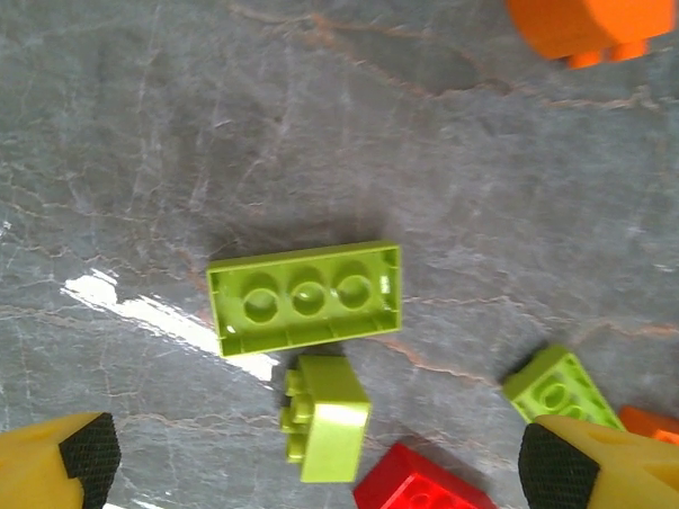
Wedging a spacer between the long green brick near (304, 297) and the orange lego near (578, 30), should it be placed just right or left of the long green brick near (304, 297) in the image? right
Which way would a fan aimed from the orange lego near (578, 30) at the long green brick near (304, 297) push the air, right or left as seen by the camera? left
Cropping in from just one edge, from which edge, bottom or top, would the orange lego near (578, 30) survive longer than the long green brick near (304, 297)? bottom
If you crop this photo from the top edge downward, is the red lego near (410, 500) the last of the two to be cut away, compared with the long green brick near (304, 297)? yes
